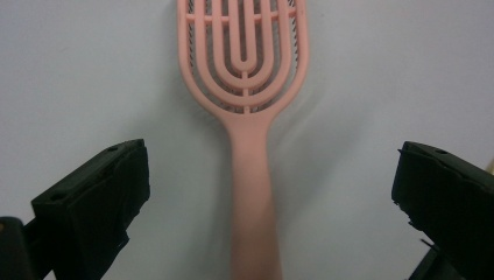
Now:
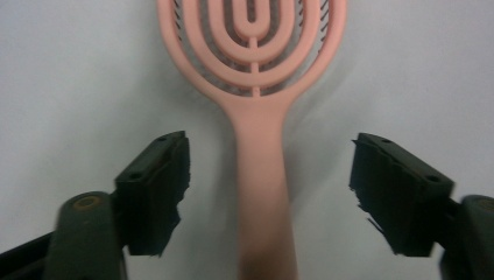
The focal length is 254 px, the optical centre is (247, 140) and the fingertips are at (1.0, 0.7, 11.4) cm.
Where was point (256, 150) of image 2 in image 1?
[246, 156]
